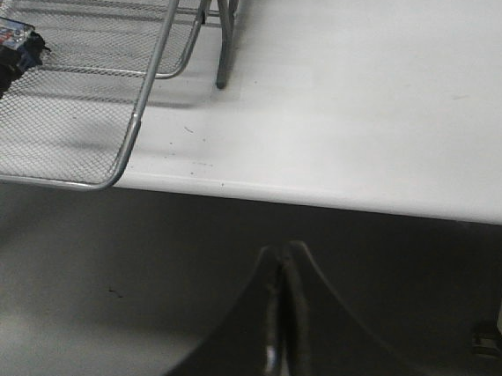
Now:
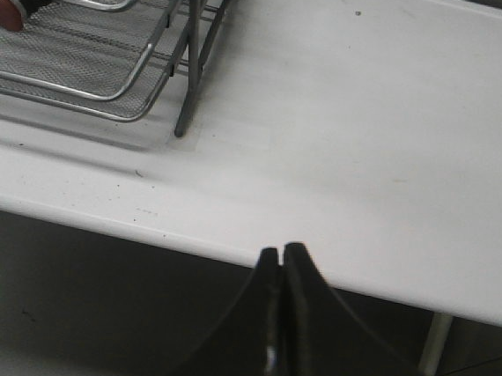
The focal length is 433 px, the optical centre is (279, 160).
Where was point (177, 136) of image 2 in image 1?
[219, 87]
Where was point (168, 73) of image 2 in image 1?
[200, 21]
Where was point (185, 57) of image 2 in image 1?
[214, 7]
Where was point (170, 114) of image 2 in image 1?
[210, 69]
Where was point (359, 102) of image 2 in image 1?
[404, 24]
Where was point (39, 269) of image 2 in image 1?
[117, 250]
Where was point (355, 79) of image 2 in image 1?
[396, 1]
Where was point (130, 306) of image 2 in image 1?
[205, 275]
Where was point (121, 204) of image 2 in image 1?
[177, 161]
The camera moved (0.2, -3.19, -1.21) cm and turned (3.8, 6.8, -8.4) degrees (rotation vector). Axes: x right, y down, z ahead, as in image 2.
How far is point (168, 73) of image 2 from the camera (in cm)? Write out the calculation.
In image 1: (200, 21)
Lens distortion: small
Corrected for the turn = (200, 21) rotated by (-3.8, -6.8, 8.4) degrees = (167, 35)
Shift in y = 35 − 73 = -38 px
Pixels from centre = 35 − 160 = -125 px
Depth = (focal length × move down − pixels from centre × move ahead) ÷ shift = (433 × (-3.19) − (-125) × (-1.21)) ÷ (-38) = (-1381.27 − 151.25) ÷ (-38) = -1532.52 ÷ (-38) = 40.3 cm
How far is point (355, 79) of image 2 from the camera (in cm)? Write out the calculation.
In image 1: (396, 1)
Lens distortion: small
Corrected for the turn = (396, 1) rotated by (-3.8, -6.8, 8.4) degrees = (359, 51)
Shift in y = 51 − 79 = -28 px
Pixels from centre = 51 − 160 = -109 px
Depth = (focal length × move down − pixels from centre × move ahead) ÷ shift = (433 × (-3.19) − (-109) × (-1.21)) ÷ (-28) = (-1381.27 − 131.89) ÷ (-28) = -1513.16 ÷ (-28) = 54.0 cm
